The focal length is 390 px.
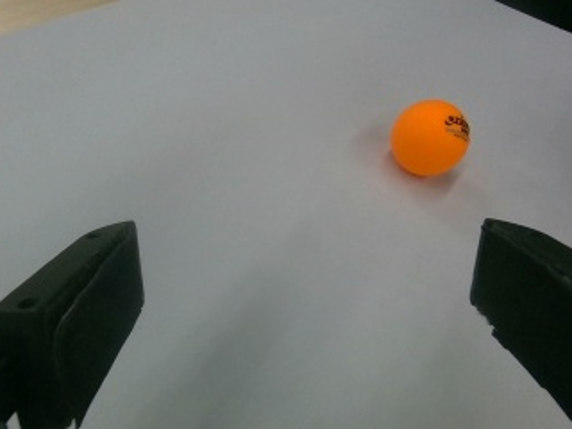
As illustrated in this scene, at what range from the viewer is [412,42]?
31.4 centimetres

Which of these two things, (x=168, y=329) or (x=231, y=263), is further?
(x=231, y=263)

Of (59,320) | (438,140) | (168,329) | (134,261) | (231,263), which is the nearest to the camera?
(59,320)

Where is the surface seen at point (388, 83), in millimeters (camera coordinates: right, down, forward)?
(72, -92, 276)

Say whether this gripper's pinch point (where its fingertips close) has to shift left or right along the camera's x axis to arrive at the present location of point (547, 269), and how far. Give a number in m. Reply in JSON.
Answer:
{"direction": "right", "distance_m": 0.040}

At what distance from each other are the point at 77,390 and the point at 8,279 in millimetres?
116

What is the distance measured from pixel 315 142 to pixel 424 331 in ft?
0.39

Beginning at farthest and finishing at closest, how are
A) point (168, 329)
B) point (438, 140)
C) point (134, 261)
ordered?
1. point (438, 140)
2. point (168, 329)
3. point (134, 261)

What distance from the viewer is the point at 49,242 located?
0.17 m

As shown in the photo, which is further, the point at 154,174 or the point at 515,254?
the point at 154,174

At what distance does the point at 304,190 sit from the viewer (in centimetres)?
20.5

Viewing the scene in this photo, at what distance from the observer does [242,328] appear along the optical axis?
0.515 feet

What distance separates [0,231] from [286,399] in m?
0.14

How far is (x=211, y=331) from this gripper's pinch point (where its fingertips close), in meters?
0.07

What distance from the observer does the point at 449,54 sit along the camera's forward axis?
0.31 m

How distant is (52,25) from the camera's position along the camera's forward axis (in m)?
0.26

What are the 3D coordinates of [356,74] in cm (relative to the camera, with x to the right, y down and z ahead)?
(5.0, -9.9, 27.6)

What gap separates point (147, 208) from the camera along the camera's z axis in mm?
184

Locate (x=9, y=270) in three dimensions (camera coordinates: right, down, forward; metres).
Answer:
(-0.116, 0.024, 0.156)

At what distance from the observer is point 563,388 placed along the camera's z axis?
6.3cm

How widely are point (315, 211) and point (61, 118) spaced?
0.15m

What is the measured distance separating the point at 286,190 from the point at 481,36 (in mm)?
254

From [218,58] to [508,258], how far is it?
23.8 centimetres

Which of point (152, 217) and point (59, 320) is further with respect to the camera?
point (152, 217)

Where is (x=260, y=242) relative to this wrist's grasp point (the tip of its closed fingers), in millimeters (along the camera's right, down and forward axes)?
(-17, 5, 69)

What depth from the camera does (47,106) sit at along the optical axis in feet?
0.70

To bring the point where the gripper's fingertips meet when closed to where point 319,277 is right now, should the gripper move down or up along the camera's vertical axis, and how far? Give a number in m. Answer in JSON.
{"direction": "down", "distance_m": 0.021}
